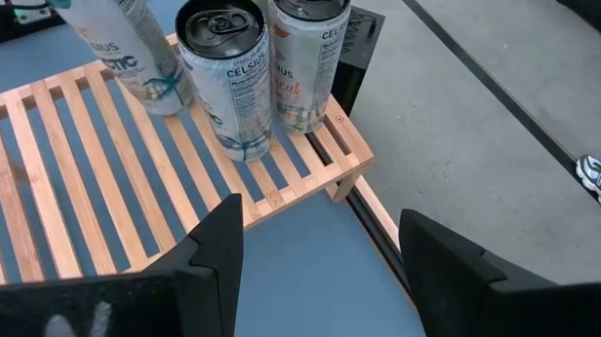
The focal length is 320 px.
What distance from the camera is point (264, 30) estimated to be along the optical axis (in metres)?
0.193

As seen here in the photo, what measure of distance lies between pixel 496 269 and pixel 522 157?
1753 mm

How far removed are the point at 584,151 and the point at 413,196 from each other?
0.950 meters

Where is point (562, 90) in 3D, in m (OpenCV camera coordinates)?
(1.417, -0.426, 1.663)

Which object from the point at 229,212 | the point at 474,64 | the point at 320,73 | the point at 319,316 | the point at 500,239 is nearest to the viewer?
the point at 229,212

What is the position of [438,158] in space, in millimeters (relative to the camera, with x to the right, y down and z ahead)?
(643, -48, 1454)

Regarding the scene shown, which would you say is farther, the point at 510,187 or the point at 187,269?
the point at 510,187

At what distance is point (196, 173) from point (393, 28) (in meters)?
1.767

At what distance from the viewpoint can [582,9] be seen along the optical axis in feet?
6.086

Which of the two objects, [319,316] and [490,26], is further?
[490,26]

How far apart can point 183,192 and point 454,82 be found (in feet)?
5.544

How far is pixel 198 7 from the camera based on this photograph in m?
0.195

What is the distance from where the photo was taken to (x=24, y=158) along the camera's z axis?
0.308 m

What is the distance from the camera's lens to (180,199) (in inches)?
11.88

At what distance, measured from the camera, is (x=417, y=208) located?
4.424 ft

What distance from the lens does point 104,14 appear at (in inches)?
8.09

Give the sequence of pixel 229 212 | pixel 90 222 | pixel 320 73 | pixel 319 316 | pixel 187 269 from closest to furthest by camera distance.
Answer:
1. pixel 187 269
2. pixel 229 212
3. pixel 320 73
4. pixel 90 222
5. pixel 319 316

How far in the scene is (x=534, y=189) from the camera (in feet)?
4.660

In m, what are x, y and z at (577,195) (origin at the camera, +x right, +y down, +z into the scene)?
(1.283, 0.124, 1.421)

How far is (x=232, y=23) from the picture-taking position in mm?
194

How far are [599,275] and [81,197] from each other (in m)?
1.806

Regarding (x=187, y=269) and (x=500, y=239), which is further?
(x=500, y=239)

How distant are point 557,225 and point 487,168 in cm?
37.6
